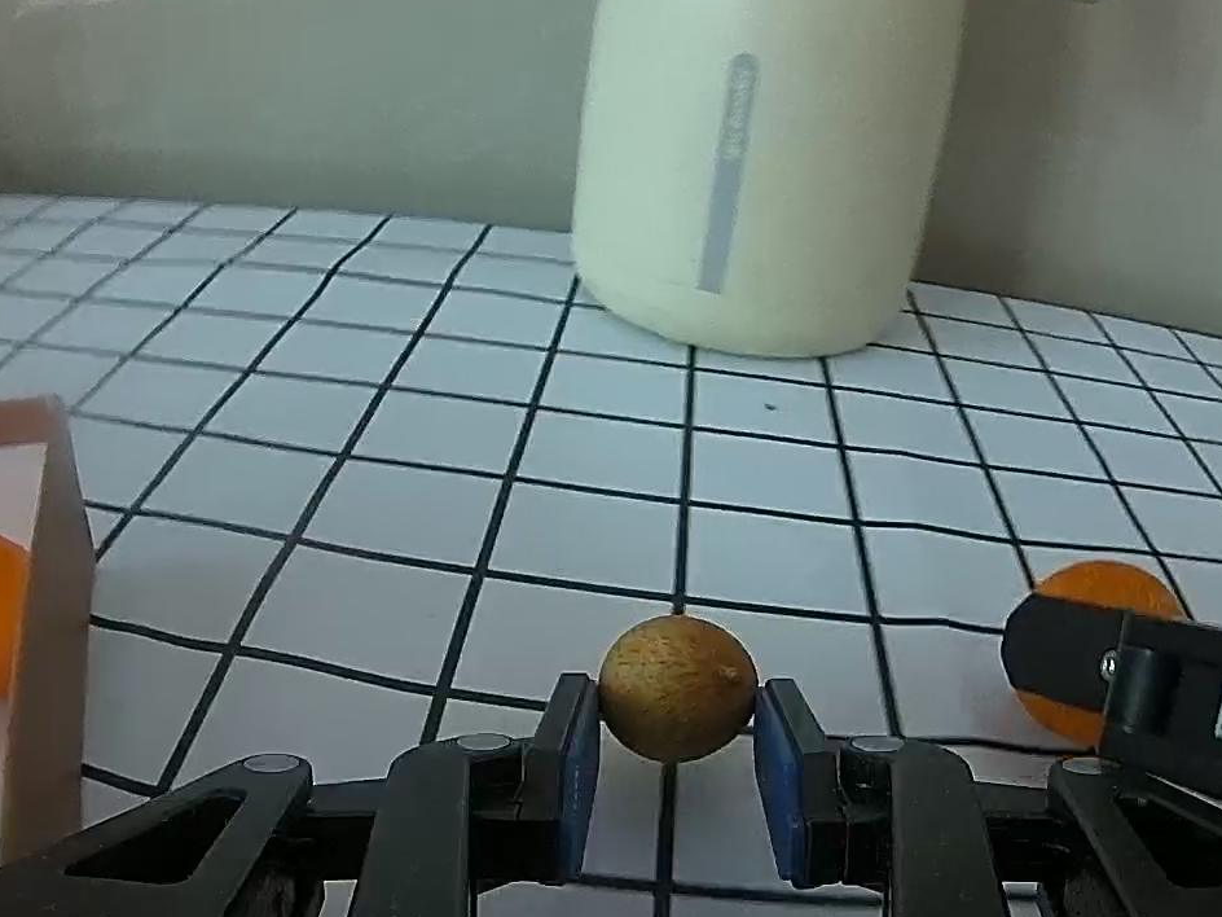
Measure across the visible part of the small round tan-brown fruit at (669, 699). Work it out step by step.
True span ~ 2.3 cm
Opposite edges: (642, 755), (709, 622)
Span in the image = sqrt((709 - 642)**2 + (755 - 622)**2) = 149 px
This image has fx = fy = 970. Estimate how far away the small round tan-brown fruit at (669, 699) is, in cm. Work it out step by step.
Distance from the camera = focal length * true span / span in the image = 970 * 2.3 / 149 = 15.0 cm
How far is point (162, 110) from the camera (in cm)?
42.3
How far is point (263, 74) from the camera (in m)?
0.415
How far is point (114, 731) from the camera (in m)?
0.163
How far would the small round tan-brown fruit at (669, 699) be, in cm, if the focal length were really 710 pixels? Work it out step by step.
Distance from the camera = focal length * true span / span in the image = 710 * 2.3 / 149 = 11.0 cm
